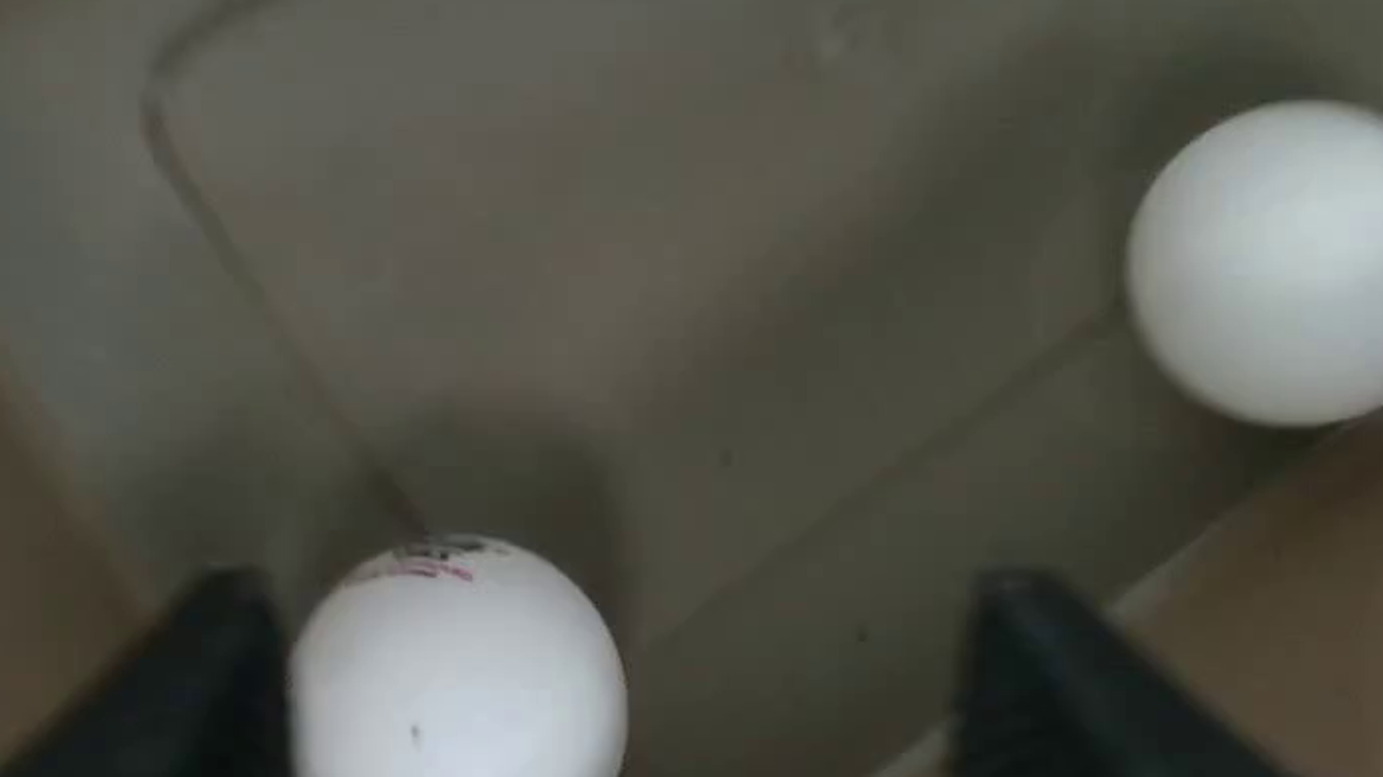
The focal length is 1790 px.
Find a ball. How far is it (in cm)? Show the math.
Position in the image: (1306, 230)
Endpoints: (1302, 102), (1302, 425)
Apparent size = 425 - 102 = 323 px
Real size ≈ 3.9 cm
Distance from the camera = focal length × real size / apparent size = 1790 × 3.9 / 323 = 21.6 cm
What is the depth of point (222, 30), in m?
0.223
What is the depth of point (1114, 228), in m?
0.236
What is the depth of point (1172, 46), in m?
0.241
